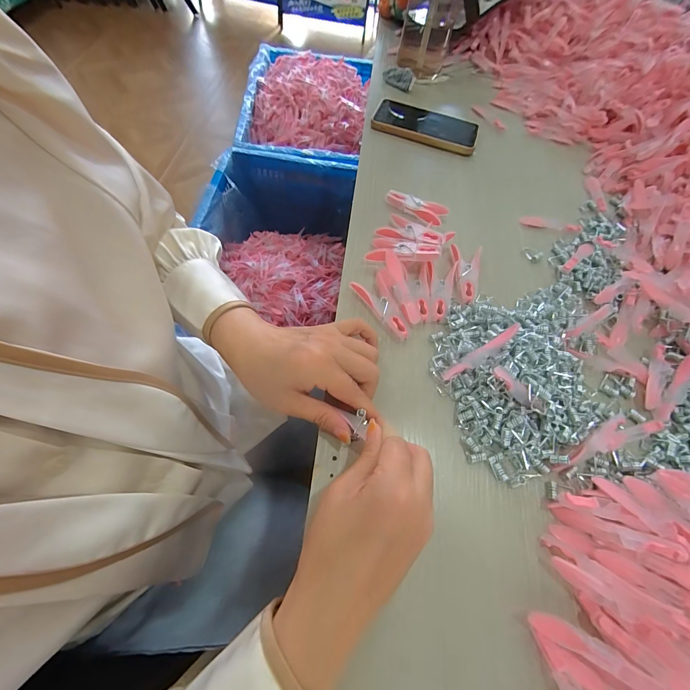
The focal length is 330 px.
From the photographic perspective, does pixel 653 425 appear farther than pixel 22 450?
Yes

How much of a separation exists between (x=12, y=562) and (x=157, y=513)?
0.287 feet

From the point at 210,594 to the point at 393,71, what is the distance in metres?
0.779

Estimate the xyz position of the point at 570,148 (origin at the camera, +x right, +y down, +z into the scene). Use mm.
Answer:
(356, -311, 514)

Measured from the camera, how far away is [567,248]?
39.7 cm

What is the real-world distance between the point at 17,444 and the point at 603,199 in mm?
646

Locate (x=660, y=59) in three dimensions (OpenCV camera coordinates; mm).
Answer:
(501, -454, 517)

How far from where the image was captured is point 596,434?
28.1 centimetres

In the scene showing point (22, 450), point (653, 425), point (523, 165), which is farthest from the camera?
point (523, 165)

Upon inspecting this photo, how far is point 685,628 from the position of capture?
0.216 metres

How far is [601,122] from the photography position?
0.517m

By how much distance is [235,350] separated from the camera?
10.42 inches

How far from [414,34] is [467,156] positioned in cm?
25.2

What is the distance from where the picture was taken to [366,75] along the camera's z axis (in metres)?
1.257

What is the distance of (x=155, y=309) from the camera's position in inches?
9.49

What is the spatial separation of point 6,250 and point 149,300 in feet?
0.269

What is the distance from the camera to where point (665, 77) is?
19.82 inches

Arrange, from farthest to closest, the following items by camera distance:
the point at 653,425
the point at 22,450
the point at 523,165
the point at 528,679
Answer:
the point at 523,165, the point at 653,425, the point at 528,679, the point at 22,450

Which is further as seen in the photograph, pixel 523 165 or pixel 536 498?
pixel 523 165

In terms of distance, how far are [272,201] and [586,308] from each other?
3.193ft

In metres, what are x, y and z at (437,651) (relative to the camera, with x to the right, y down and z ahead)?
(0.061, 0.202, 0.215)

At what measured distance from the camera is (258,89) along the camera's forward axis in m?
1.106

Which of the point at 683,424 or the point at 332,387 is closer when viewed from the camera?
the point at 332,387
